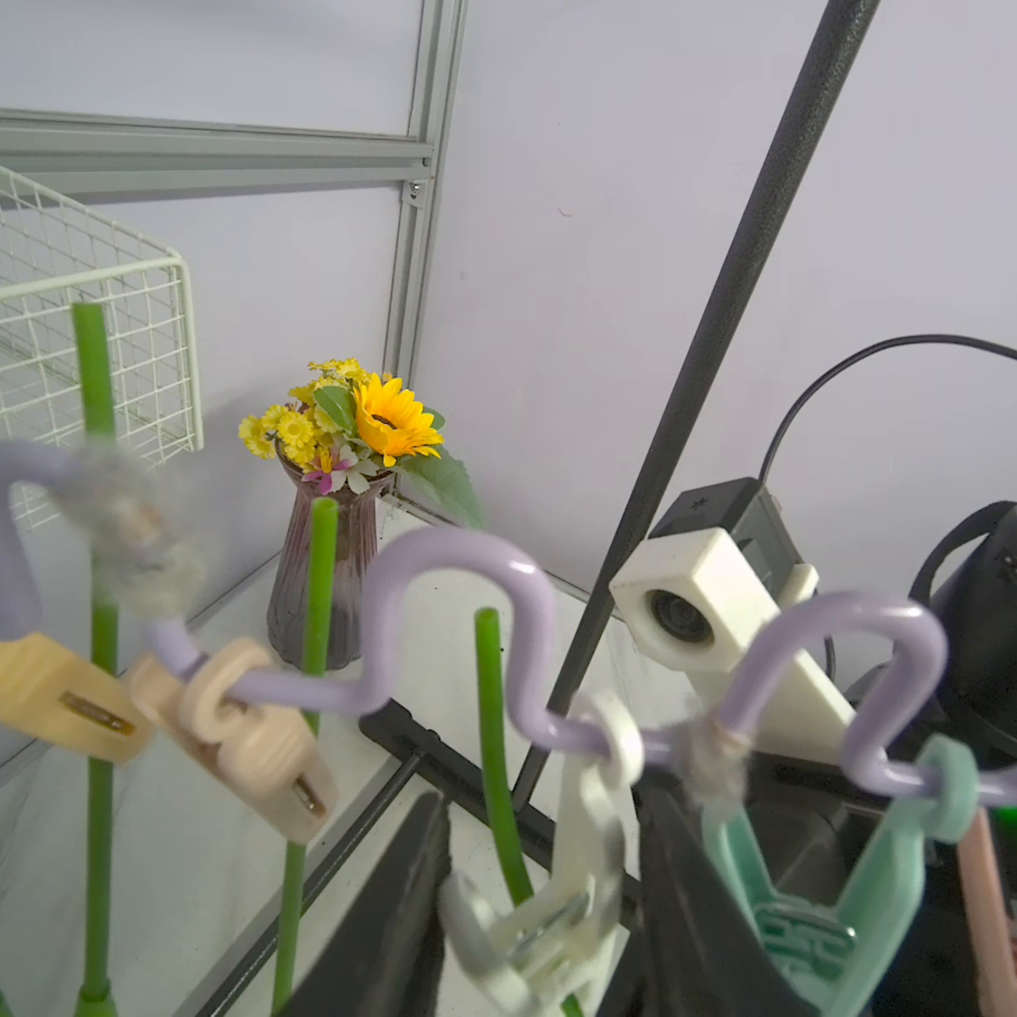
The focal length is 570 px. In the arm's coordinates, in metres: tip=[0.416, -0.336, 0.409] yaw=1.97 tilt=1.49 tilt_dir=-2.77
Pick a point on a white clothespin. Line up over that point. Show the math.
White clothespin: at (577, 846)
Going straight down, the gripper lands at: (551, 824)
Error right in the image ≈ 0.001 m
Error up in the image ≈ -0.009 m
Image right, in the arm's axes = (cos(yaw), sin(yaw)) = (cos(1.97), sin(1.97)) = (-0.389, 0.921)
Image up, in the arm's axes = (-sin(yaw), cos(yaw)) = (-0.921, -0.389)
Move = error right * image right + error up * image up = 0.001 * (-0.389, 0.921) + (-0.009) * (-0.921, -0.389) = (0.008, 0.004) m
Target = tip + move = (0.416, -0.336) + (0.008, 0.004) = (0.424, -0.332) m
Length of the move = sqrt(0.008^2 + 0.004^2) = 0.009 m
Lined up to begin with (within 0.02 m)? 0.009 < 0.02, so yes
